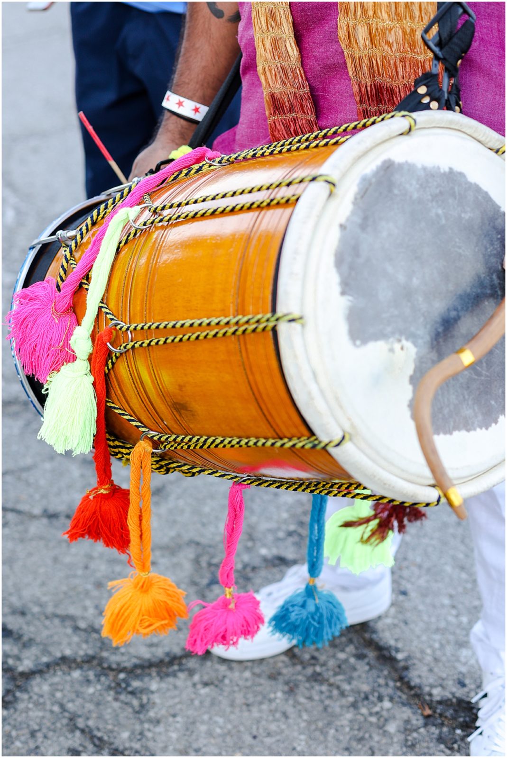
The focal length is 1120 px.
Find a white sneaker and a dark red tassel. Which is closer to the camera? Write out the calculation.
White sneaker: pixel (297, 578), depth ≈ 171.7 cm
Dark red tassel: pixel (106, 493), depth ≈ 133.6 cm
Depths: 133.6 < 171.7
Closer to the camera: dark red tassel
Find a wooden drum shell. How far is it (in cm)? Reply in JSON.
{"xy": [209, 290], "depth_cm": 110.4}
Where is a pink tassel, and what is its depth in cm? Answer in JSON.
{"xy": [55, 309], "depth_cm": 126.0}
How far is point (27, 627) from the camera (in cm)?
165.8
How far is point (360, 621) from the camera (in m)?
1.695
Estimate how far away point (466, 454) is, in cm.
110.5
